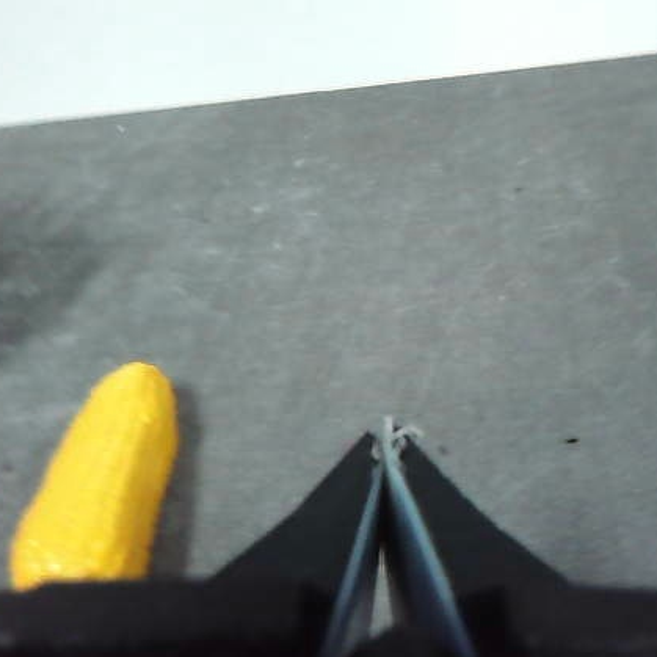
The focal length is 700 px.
shift to point the gripper at the corn @ (105, 479) (millimetres; positive means right and down): (-104, 78)
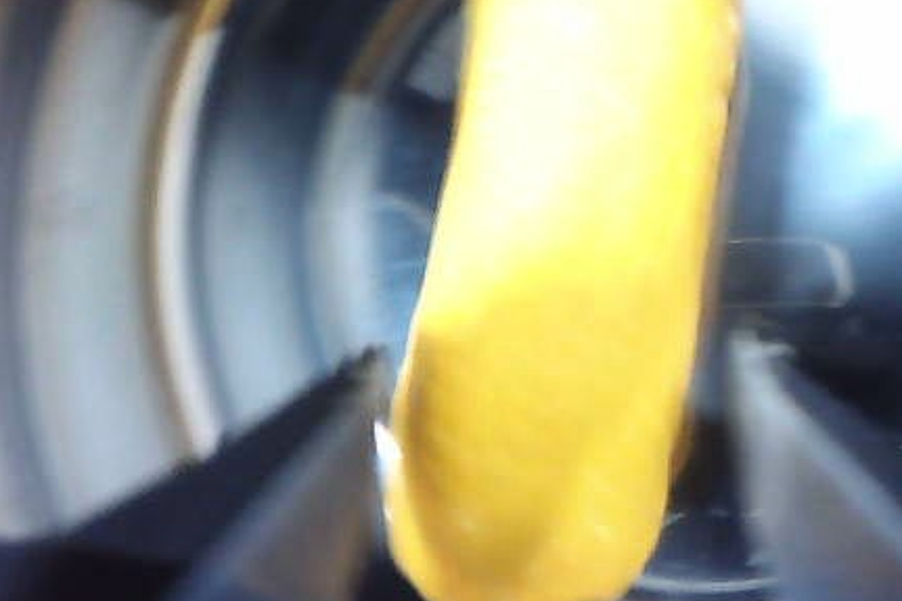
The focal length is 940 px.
shift to point the gripper at the yellow corn @ (572, 170) (millimetres; count right and down as positive): (-1, -30)
